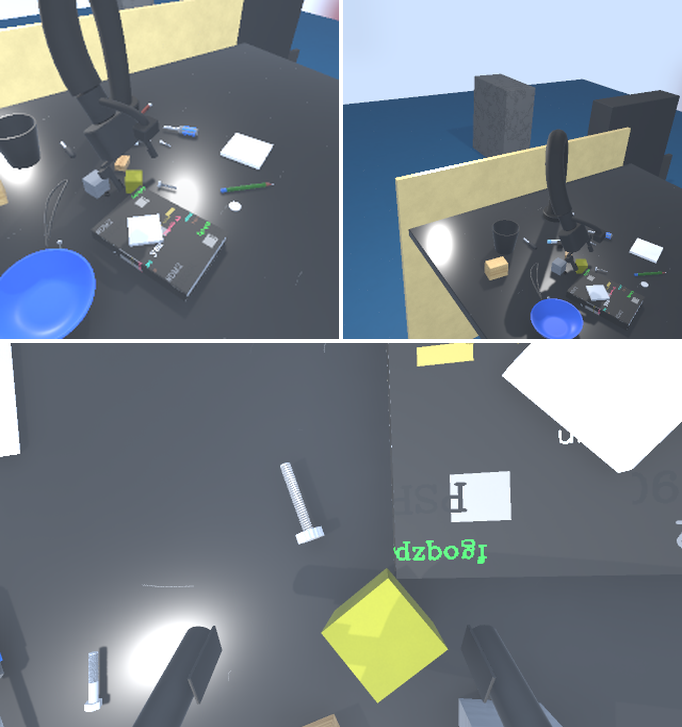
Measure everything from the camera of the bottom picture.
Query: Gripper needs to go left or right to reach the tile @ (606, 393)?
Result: For the tile @ (606, 393), it's right.
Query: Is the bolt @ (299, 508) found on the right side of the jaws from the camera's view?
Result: No.
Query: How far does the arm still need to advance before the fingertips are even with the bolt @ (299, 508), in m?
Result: It's 0.044 m.
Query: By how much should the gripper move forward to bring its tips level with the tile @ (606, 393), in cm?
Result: About 3.0 cm along the axis.
